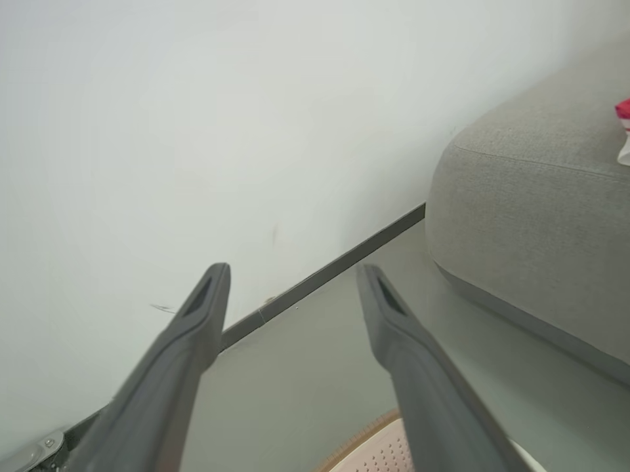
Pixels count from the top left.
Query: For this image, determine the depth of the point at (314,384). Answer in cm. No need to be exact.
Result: 62 cm
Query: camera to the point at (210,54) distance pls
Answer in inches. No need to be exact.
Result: 20 in
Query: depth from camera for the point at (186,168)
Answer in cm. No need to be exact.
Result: 55 cm
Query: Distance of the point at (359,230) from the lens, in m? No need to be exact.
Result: 0.85 m
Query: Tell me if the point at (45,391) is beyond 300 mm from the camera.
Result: yes
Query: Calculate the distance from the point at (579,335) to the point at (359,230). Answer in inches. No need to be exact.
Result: 19 in
